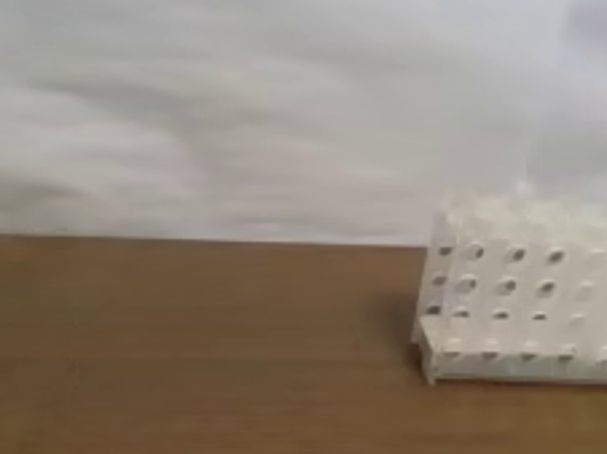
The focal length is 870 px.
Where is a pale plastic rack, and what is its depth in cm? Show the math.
Pixel: (600, 296)
Endpoints: (591, 383), (598, 209)
Size in pixels = √((598 - 591)² + (383 - 209)²) = 174 px
Physical size ≈ 9.9 cm
Depth = focal length · physical size / size in pixels = 870 · 9.9 / 174 = 49.5 cm
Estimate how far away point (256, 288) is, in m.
0.572
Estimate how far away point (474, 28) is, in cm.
57.7
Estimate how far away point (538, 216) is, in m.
0.469
